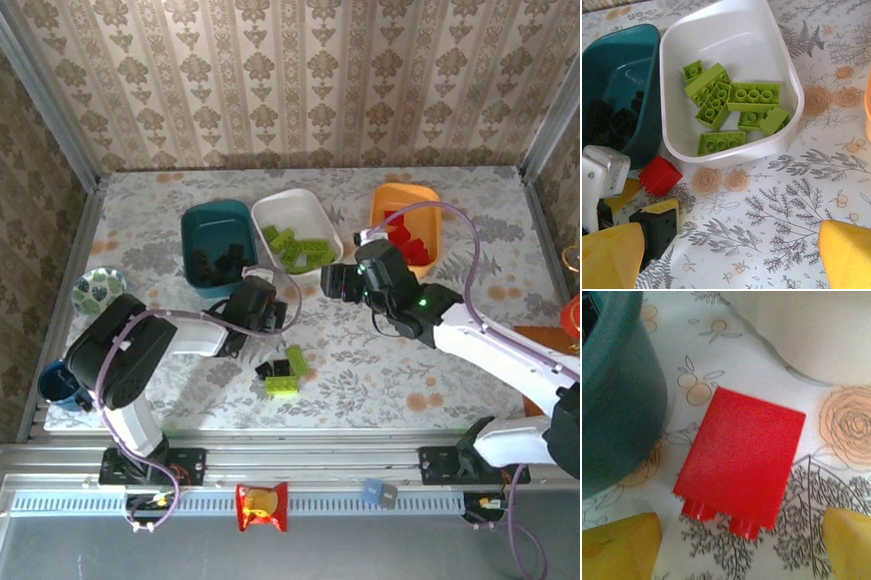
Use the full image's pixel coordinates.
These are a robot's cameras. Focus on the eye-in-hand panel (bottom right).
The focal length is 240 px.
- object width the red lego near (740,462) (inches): 1.2
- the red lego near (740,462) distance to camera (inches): 2.8
